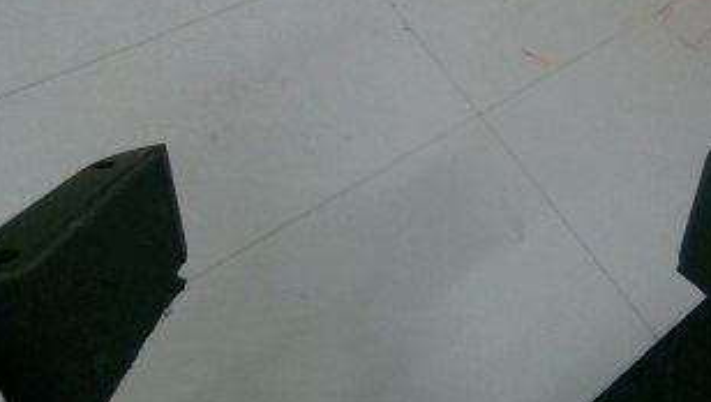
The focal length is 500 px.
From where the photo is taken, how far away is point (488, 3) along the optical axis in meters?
0.224

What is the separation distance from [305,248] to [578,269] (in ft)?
0.329

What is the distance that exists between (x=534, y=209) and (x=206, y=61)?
13.9 cm

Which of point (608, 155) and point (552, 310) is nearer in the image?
point (552, 310)

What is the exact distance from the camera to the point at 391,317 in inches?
6.62

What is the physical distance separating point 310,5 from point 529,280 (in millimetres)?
143

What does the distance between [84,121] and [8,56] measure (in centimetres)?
3.9

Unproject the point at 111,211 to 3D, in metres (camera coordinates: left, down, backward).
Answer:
(0.033, 0.001, -0.072)

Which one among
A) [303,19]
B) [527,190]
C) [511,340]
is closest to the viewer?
[511,340]

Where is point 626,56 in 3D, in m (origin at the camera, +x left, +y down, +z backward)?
(-0.124, -0.066, -0.219)

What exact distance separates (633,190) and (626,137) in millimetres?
25

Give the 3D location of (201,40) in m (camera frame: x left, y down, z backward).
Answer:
(0.060, -0.063, -0.205)

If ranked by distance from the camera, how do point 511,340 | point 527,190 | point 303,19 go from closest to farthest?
point 511,340
point 527,190
point 303,19

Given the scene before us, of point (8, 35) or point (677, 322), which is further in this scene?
point (8, 35)

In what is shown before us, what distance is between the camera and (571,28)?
0.729 feet

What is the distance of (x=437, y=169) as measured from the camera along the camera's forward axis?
0.625ft

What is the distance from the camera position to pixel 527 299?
0.174 m

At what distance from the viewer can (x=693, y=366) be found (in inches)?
6.57

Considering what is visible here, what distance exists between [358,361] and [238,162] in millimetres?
82

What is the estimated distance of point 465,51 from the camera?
21.3 centimetres

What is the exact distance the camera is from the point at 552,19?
0.224m

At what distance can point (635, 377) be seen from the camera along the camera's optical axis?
0.543ft

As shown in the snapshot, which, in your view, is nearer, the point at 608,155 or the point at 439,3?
the point at 608,155
